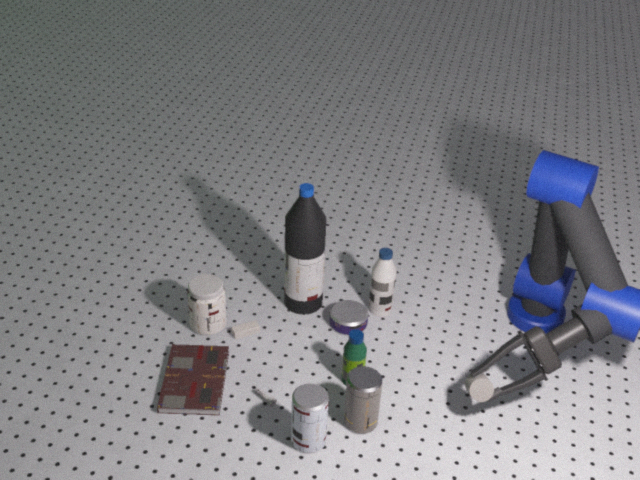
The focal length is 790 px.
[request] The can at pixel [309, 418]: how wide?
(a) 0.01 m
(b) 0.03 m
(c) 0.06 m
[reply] (c)
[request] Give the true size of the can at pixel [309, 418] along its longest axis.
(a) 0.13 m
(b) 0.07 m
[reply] (a)
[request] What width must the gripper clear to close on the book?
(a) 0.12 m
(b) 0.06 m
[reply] (a)
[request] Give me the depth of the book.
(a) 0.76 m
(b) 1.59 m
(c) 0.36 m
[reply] (b)
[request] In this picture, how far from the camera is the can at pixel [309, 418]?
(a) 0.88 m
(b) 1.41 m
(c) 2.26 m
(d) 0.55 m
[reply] (b)
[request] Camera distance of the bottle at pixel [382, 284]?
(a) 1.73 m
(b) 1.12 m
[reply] (a)
